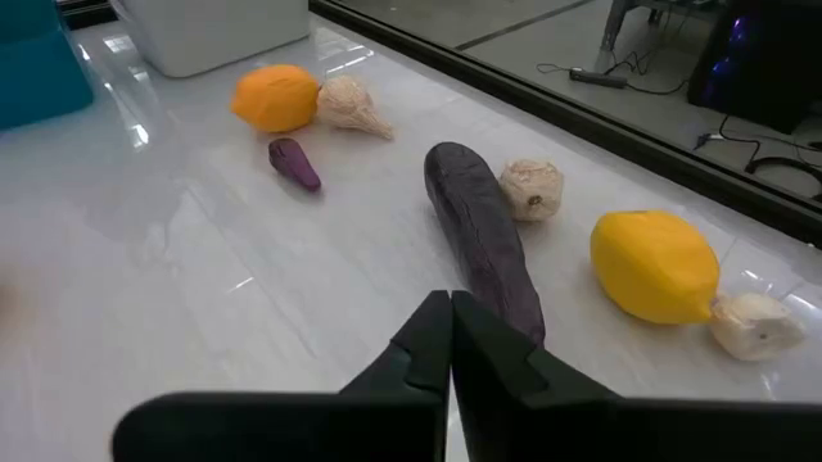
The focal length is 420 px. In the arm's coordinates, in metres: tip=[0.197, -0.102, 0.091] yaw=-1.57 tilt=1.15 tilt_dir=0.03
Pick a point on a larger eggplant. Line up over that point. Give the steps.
Larger eggplant: pixel (483, 238)
Spot straight below the gripper: (452, 440)
Offset right in the picture ≈ 0.023 m
Offset up in the picture ≈ 0.092 m
Picture right, in the arm's axes = (cos(yaw), sin(yaw)) = (cos(-1.57), sin(-1.57)) = (0.001, -1.000)
Picture up, in the arm's axes = (-sin(yaw), cos(yaw)) = (1.000, 0.001)
Move = offset right × picture right + offset up × picture up = 0.023 × (0.001, -1.000) + 0.092 × (1.000, 0.001) = (0.092, -0.023) m
Goal = tip + move = (0.197, -0.102) + (0.092, -0.023) = (0.289, -0.125) m
Length of the move = √(0.092² + (-0.023)²) = 0.095 m
Lined up before moving (within 0.02 m)? 0.095 ≥ 0.02, so no
